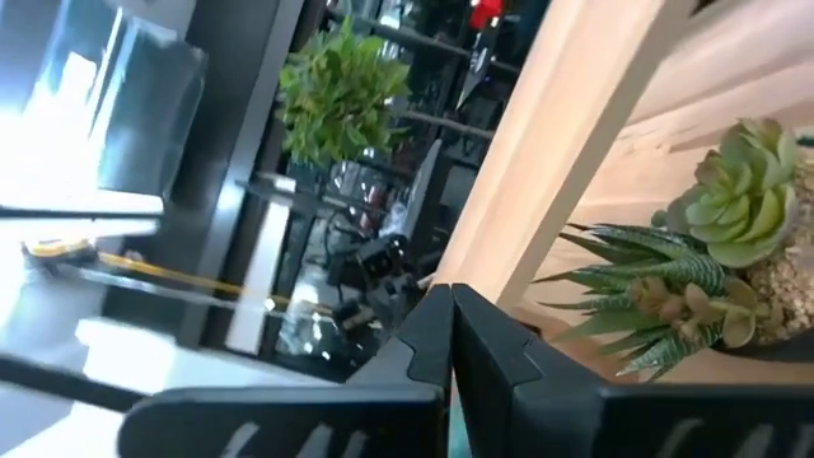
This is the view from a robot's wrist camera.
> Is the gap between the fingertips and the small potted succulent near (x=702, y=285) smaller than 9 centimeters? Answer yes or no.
no
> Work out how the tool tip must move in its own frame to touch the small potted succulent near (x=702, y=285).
right 11.4 centimeters, down 2.9 centimeters, forward 6.2 centimeters
